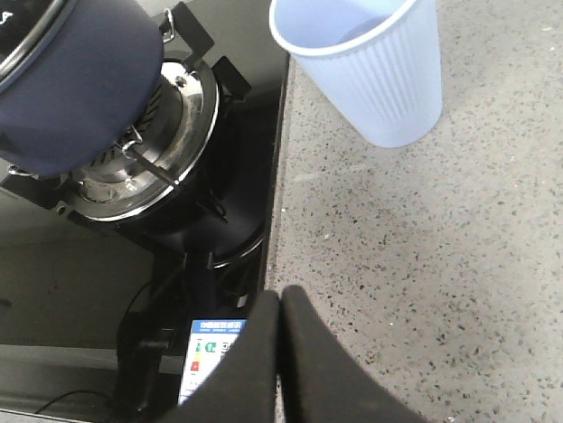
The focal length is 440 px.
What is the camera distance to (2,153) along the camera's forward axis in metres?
0.305

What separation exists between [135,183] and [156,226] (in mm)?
46

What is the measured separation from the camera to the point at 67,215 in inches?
16.76

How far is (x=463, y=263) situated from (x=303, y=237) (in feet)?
0.330

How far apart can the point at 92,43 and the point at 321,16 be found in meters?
0.145

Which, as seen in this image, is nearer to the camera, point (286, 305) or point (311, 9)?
point (286, 305)

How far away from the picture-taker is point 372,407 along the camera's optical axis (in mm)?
65

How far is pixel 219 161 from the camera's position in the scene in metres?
0.361

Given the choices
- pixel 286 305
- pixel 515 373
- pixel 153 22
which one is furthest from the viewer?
pixel 153 22

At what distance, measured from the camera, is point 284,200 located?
1.036 ft

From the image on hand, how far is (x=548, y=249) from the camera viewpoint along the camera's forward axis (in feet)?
0.738

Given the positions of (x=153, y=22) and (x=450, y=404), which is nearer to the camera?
(x=450, y=404)

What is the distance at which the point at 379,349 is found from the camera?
243 mm

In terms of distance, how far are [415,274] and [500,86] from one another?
0.131m

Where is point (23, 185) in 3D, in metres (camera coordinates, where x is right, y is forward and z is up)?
(-0.223, 0.386, 0.022)

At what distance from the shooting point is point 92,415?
30.7 centimetres

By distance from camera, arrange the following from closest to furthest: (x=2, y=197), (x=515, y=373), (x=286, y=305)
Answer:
(x=286, y=305)
(x=515, y=373)
(x=2, y=197)

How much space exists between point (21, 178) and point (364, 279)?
0.995 feet

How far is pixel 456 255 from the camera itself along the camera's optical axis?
0.244 metres

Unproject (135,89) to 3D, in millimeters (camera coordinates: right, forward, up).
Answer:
(-103, 312, 86)

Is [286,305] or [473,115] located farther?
[473,115]

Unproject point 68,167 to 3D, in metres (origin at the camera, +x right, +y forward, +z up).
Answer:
(-0.155, 0.325, 0.032)

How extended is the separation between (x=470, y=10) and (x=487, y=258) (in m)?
0.184
